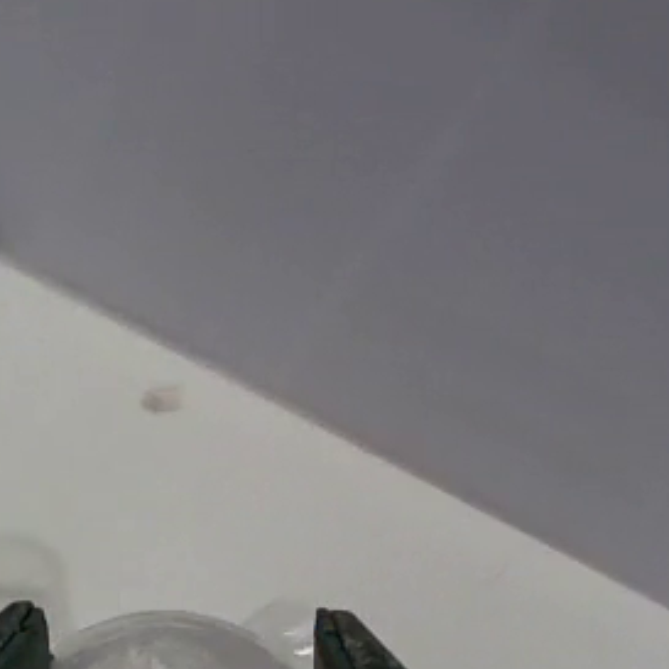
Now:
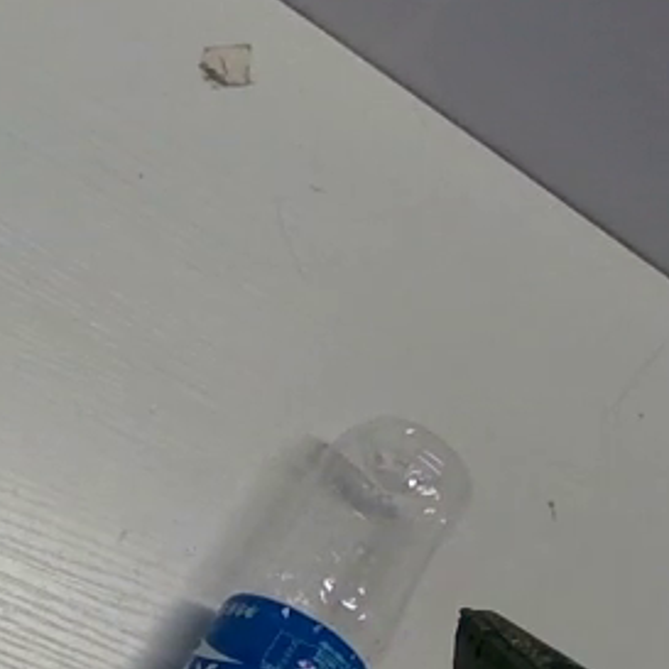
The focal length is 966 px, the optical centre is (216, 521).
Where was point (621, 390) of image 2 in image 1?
[472, 595]
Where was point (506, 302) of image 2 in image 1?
[373, 537]
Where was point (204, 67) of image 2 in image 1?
[146, 402]
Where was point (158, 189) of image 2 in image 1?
[116, 473]
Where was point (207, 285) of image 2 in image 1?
[151, 530]
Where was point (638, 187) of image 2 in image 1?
[456, 454]
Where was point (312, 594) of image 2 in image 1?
out of view
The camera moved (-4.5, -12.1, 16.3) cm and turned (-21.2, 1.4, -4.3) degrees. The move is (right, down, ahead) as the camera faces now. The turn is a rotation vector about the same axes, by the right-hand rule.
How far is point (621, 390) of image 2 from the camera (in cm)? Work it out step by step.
In image 1: (472, 595)
Lens distortion: small
Corrected for the turn = (472, 595) rotated by (21.2, -1.4, 4.3) degrees = (463, 249)
Parallax in x = 463 − 621 = -158 px
Pixels from centre = 463 − 216 = 247 px
Depth = (focal length × move right − pixels from centre × move ahead) ÷ parallax = (966 × (-4.5) − 247 × 16.3) ÷ (-158) = (-4347 − 4026.1) ÷ (-158) = -8373.1 ÷ (-158) = 53.0 cm
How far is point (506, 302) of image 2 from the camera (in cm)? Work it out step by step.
In image 1: (373, 537)
Lens distortion: small
Corrected for the turn = (373, 537) rotated by (21.2, -1.4, 4.3) degrees = (370, 178)
Parallax in x = 370 − 506 = -136 px
Pixels from centre = 370 − 216 = 154 px
Depth = (focal length × move right − pixels from centre × move ahead) ÷ parallax = (966 × (-4.5) − 154 × 16.3) ÷ (-136) = (-4347 − 2510.2) ÷ (-136) = -6857.2 ÷ (-136) = 50.4 cm
